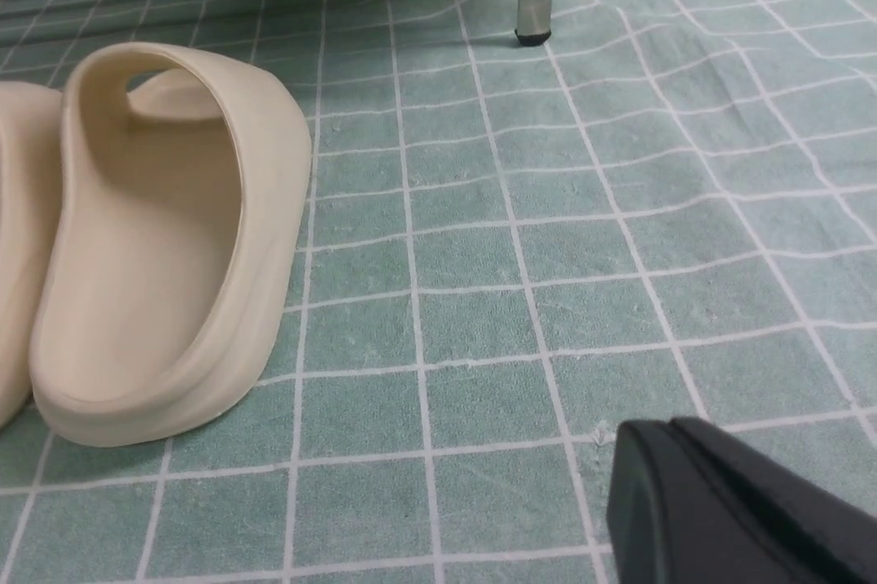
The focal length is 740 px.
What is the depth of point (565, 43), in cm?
45.8
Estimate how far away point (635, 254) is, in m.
0.32
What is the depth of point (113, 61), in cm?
32.0
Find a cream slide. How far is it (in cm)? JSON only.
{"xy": [187, 150], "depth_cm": 36.2}
